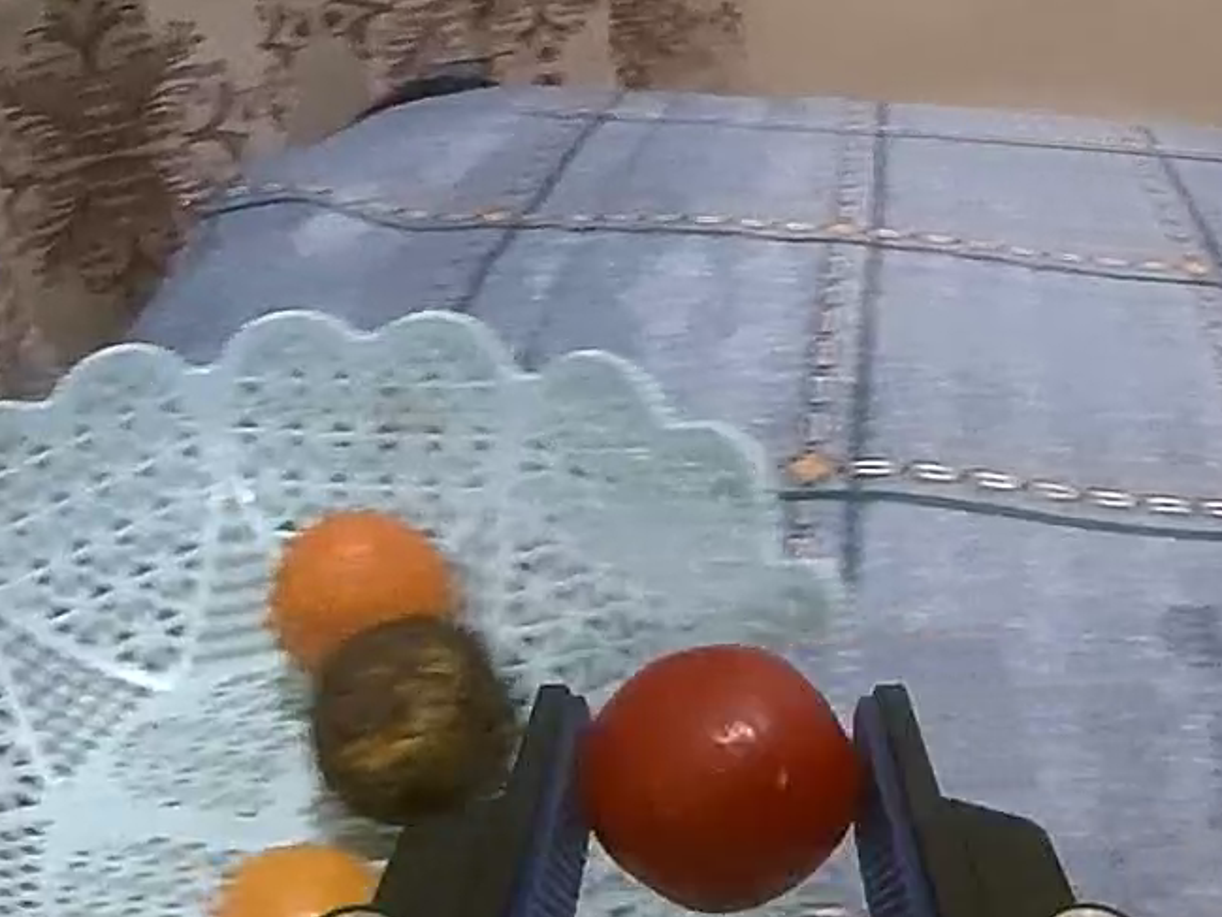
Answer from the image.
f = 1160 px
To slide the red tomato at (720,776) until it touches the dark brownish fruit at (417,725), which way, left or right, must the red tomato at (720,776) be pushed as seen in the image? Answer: Left
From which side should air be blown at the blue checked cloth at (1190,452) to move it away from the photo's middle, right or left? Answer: Left
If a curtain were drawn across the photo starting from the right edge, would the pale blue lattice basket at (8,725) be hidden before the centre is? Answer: No
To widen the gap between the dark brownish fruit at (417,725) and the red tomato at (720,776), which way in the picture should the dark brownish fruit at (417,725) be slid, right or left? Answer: Left
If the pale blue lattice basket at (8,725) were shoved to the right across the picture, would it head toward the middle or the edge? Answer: The middle
